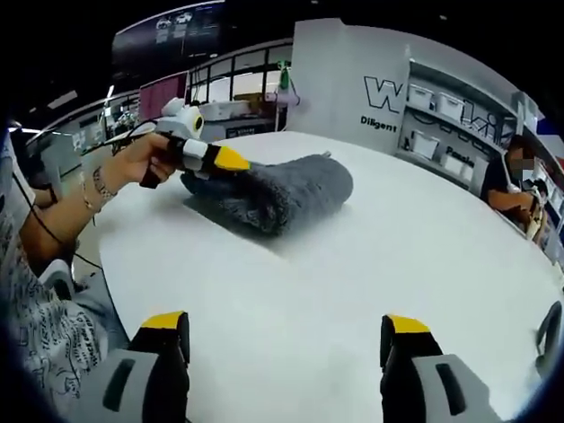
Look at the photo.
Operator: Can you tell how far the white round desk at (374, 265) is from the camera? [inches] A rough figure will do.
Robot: 8 inches
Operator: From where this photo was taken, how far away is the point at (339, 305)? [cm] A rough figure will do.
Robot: 16 centimeters
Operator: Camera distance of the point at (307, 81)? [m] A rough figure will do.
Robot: 2.37 meters
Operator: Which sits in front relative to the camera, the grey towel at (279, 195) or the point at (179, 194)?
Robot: the grey towel at (279, 195)
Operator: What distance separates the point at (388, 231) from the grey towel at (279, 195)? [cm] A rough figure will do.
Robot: 19 centimeters
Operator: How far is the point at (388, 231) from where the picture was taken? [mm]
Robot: 275 millimeters
